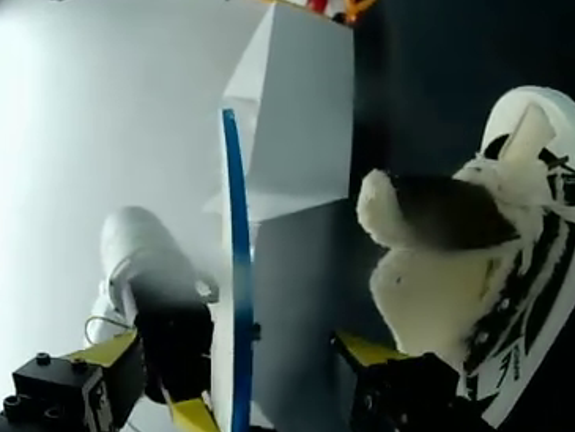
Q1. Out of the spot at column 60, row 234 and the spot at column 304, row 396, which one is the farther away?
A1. Looks like the spot at column 60, row 234.

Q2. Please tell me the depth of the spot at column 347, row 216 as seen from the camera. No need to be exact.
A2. About 43cm.

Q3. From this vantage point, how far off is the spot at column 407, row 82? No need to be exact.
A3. The depth is 35cm.

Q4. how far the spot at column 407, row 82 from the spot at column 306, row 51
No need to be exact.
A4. Around 17cm.

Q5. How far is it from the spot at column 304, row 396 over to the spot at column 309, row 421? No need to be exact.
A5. Roughly 4cm.

